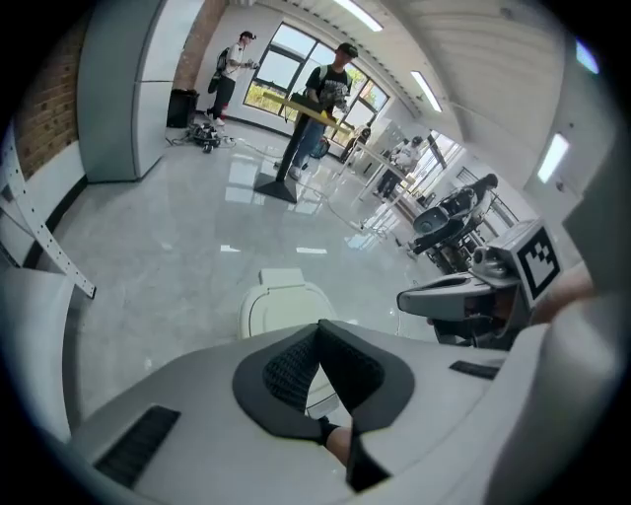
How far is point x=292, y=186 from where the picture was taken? About 1.458 m.
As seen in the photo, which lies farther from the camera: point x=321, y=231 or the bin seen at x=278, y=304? Point x=321, y=231.
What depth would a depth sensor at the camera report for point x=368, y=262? About 1.244 m.
